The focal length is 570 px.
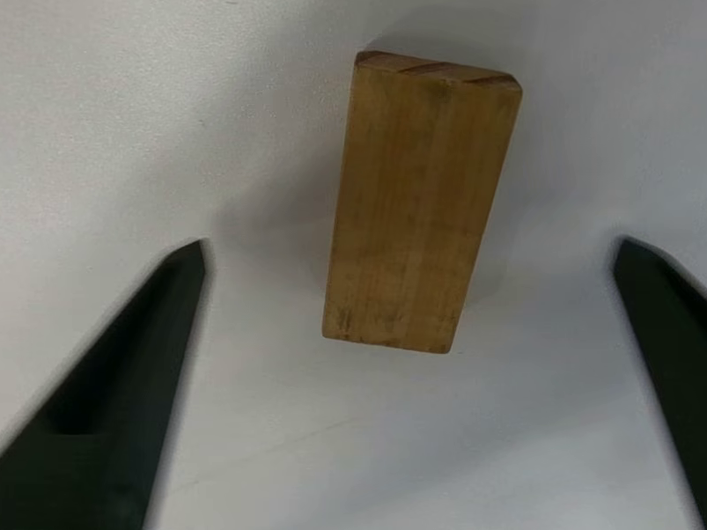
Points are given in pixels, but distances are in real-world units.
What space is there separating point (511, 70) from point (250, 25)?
0.072 meters

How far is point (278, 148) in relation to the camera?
0.561ft

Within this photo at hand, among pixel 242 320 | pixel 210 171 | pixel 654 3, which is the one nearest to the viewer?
pixel 654 3

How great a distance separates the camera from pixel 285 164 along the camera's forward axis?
0.569 feet

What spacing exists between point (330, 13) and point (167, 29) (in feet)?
0.146

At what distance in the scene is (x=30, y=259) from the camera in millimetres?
196

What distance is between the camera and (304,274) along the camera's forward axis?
0.192 m

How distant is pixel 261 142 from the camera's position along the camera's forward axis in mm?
170

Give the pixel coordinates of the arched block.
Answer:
(417,202)

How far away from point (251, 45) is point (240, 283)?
7.8cm

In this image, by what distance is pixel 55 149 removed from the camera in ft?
0.580

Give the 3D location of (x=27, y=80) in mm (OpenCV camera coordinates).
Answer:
(-94, -53, 164)

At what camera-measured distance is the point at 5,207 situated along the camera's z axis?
0.610 feet

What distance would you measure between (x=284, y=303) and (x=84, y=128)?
3.29 inches

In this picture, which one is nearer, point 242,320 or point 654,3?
point 654,3

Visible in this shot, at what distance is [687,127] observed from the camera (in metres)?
0.163

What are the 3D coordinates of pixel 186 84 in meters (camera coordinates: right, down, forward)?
(-0.047, -0.051, 0.163)

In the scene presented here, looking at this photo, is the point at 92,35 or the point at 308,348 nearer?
the point at 92,35
